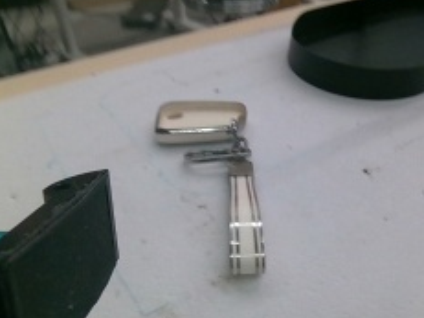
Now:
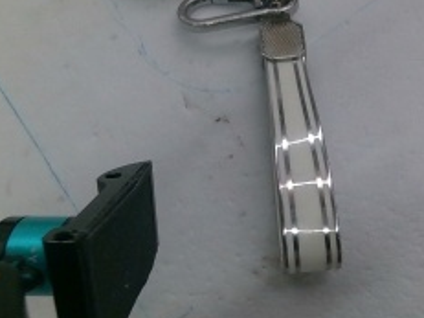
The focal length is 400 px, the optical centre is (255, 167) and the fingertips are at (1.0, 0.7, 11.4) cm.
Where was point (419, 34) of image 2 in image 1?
[320, 173]
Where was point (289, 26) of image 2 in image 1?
[244, 162]
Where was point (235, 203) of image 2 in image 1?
[205, 247]
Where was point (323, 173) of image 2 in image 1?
[257, 221]
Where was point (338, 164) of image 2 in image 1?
[270, 229]
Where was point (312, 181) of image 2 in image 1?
[250, 223]
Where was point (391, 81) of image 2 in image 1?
[303, 193]
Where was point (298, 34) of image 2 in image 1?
[249, 165]
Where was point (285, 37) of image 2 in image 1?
[242, 166]
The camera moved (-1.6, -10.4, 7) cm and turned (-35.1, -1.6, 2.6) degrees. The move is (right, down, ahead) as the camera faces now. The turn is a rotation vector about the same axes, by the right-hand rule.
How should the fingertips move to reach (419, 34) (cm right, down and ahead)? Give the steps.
Match in image 1: (320, 173)
Lens distortion: small
With the camera's turn undone = (320, 173) rotated by (35.1, 1.6, -2.6) degrees = (341, -110)
Disparity in y = -110 − 34 = -144 px
Pixels from centre = -110 − 167 = -277 px
Depth = (focal length × move down − pixels from centre × move ahead) / disparity = (400 × (-10.4) − (-277) × 7) / (-144) = (-4160 − (-1939)) / (-144) = -2221 / (-144) = 15.4 cm
Right of the camera = (x − centre x) × depth / focal length = (419 − 255) × 15.4 / 400 = 6.3 cm
Down from the camera = (y − centre y) × depth / focal length = (34 − 167) × 15.4 / 400 = -5.1 cm
From the fingertips = (right, down, depth) − fingertips = (6.3, -5.1, 15.4) − (1.0, 0.7, 11.4) = (5.3, -5.8, 4.0) cm
Between the fingers? no
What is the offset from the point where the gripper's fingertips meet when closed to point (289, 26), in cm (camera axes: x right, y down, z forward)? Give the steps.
Match in image 1: (244, 162)
Lens distortion: small
With the camera's turn undone = (244, 162) rotated by (35.1, 1.6, -2.6) degrees = (247, -121)
Disparity in y = -121 − 26 = -147 px
Pixels from centre = -121 − 167 = -288 px
Depth = (focal length × move down − pixels from centre × move ahead) / disparity = (400 × (-10.4) − (-288) × 7) / (-147) = (-4160 − (-2016)) / (-147) = -2144 / (-147) = 14.6 cm
Right of the camera = (x − centre x) × depth / focal length = (289 − 255) × 14.6 / 400 = 1.2 cm
Down from the camera = (y − centre y) × depth / focal length = (26 − 167) × 14.6 / 400 = -5.1 cm
From the fingertips = (right, down, depth) − fingertips = (1.2, -5.1, 14.6) − (1.0, 0.7, 11.4) = (0.2, -5.8, 3.2) cm
Between the fingers? no
